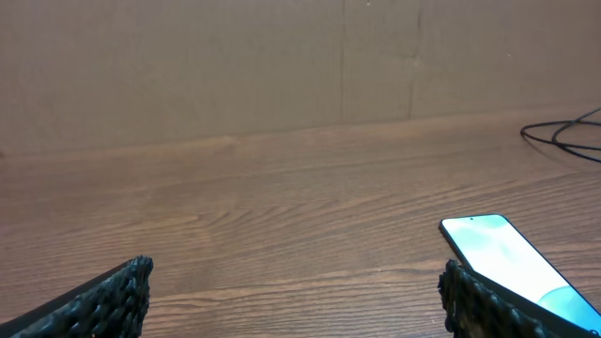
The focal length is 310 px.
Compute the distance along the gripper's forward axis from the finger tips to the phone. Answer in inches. 7 inches
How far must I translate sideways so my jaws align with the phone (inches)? right 8 inches
